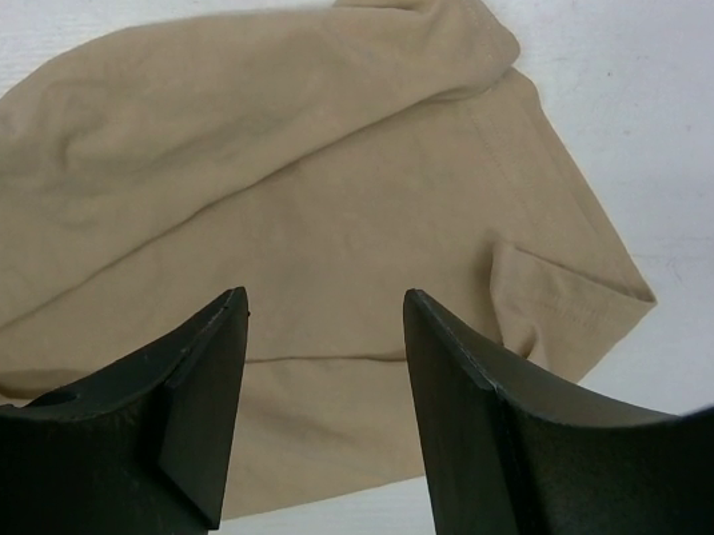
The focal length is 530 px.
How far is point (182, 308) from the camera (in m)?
0.259
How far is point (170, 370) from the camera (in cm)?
8.8
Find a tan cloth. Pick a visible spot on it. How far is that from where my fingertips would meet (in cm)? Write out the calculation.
Where the fingertips would meet: at (324, 302), depth ≈ 14.9 cm
Tan cloth: at (343, 156), depth ≈ 24.3 cm
Ahead = object depth - fingertip depth = 24.3 - 14.9 = 9.4 cm
Right of the fingertips ≈ 0.8 cm
Down from the fingertips ≈ -5.6 cm
Distance = sqrt(ahead^2 + right^2 + down^2) = sqrt(9.4^2 + 0.8^2 + (-5.6)^2) = 11.0 cm
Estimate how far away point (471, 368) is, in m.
0.089
